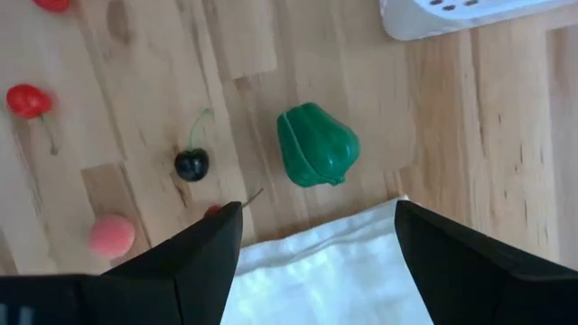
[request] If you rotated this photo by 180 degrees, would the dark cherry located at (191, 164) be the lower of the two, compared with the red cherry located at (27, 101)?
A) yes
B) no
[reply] B
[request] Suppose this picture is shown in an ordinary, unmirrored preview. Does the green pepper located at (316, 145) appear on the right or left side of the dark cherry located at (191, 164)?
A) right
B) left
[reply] A
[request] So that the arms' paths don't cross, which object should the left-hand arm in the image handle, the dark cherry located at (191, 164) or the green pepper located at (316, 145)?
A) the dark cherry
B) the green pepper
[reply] A
